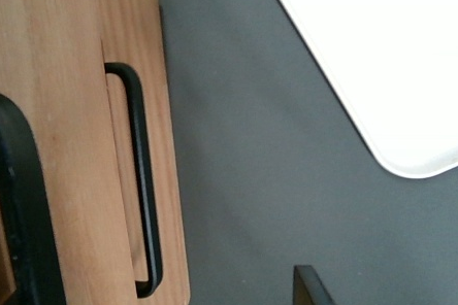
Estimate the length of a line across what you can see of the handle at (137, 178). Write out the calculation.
Physical size ≈ 16.3 cm
Edges: (121, 63), (153, 290)
Apparent size = √((153 − 121)² + (290 − 63)²) = 229 px
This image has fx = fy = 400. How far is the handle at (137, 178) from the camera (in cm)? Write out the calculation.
Depth = focal length × physical size ÷ apparent size = 400 × 16.3 ÷ 229 = 28.5 cm
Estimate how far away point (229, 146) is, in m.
0.387
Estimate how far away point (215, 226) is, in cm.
41.2
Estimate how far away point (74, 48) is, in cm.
21.5
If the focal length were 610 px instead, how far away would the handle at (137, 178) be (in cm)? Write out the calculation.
Depth = focal length × physical size ÷ apparent size = 610 × 16.3 ÷ 229 = 43.4 cm
